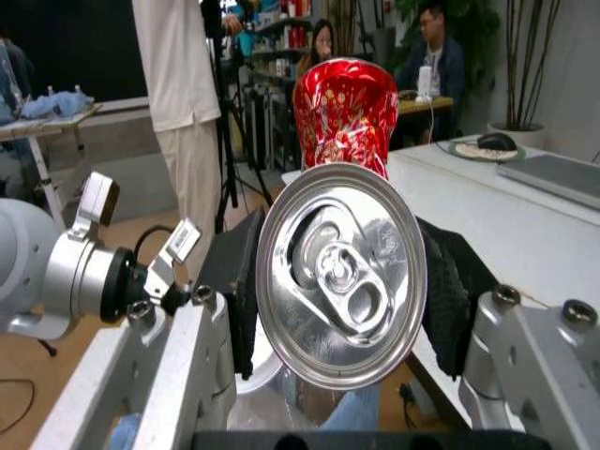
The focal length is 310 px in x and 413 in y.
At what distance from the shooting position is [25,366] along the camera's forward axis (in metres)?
1.51

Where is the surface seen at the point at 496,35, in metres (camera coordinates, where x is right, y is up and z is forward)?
(1.711, 1.222, 2.567)

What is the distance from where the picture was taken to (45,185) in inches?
90.45

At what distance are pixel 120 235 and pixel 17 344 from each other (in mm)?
1067

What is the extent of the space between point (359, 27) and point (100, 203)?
383.2 centimetres

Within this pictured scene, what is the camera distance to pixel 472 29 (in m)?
2.48

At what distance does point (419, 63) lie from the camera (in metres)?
2.42

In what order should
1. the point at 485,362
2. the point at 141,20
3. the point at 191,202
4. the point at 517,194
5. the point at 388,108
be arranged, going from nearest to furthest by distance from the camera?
the point at 485,362 < the point at 388,108 < the point at 517,194 < the point at 141,20 < the point at 191,202

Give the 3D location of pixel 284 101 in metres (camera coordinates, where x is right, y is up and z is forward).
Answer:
(-0.120, 0.917, 2.989)

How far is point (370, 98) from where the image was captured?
0.456 feet

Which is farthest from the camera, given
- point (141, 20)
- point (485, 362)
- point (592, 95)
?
point (592, 95)

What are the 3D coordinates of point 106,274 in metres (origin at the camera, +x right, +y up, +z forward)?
(-0.220, -0.042, 0.348)

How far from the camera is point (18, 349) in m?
1.60

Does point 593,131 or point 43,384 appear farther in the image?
point 593,131

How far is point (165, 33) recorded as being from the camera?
1.13 meters

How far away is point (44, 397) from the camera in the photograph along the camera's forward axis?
4.463 ft

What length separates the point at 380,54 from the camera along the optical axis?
10.758 ft

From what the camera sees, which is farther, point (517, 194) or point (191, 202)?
point (191, 202)

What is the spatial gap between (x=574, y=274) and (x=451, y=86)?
2.14 metres

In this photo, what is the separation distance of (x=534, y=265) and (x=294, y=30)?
2.96m

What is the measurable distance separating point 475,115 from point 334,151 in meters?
3.30

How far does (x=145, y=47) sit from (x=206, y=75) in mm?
234

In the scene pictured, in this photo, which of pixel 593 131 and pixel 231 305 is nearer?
pixel 231 305
